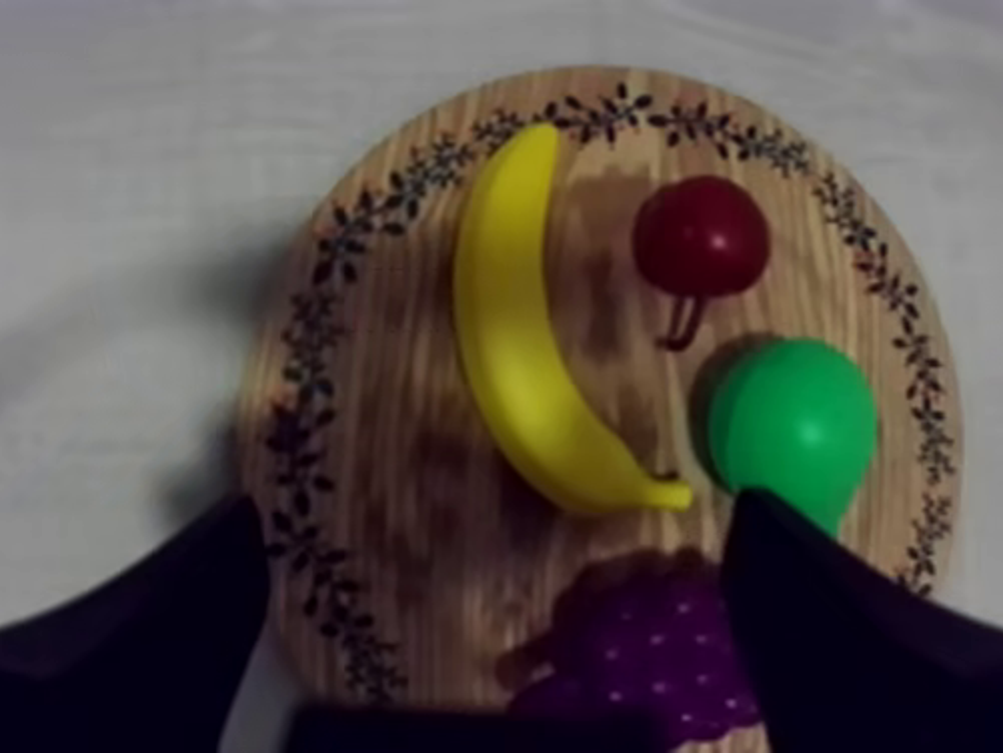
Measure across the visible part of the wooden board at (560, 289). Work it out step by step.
Actual span ≈ 18.6 cm
Endpoints: (506, 81), (629, 552)
Span in the image = √((629 - 506)² + (552 - 81)²) = 487 px
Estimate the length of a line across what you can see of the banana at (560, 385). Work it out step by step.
Actual span ≈ 12.6 cm
Endpoints: (481, 170), (607, 512)
Span in the image = √((607 - 481)² + (512 - 170)²) = 364 px
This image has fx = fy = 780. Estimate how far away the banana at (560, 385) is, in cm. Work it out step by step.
Depth = focal length × actual span / span in the image = 780 × 12.6 / 364 = 27.0 cm
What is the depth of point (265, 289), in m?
0.26
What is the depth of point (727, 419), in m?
0.27
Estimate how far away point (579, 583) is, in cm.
27.8
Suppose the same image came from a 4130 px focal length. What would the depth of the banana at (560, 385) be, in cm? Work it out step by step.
Depth = focal length × actual span / span in the image = 4130 × 12.6 / 364 = 143.0 cm
